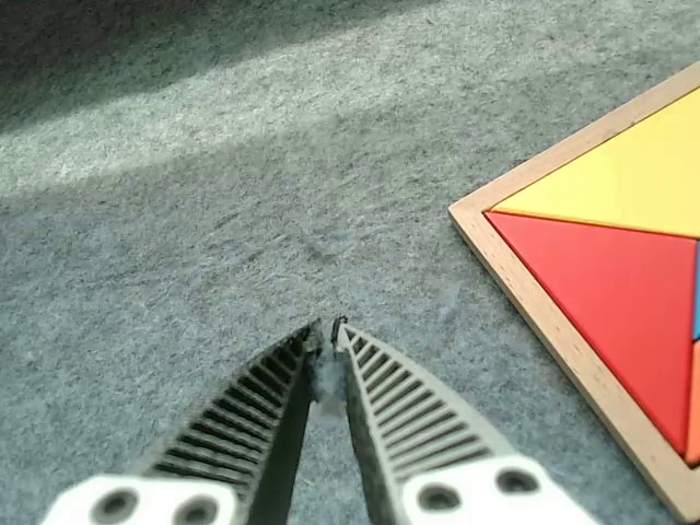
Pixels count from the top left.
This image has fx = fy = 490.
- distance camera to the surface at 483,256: 176 mm
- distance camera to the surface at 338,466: 164 mm
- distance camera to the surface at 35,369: 218 mm
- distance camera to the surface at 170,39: 308 mm
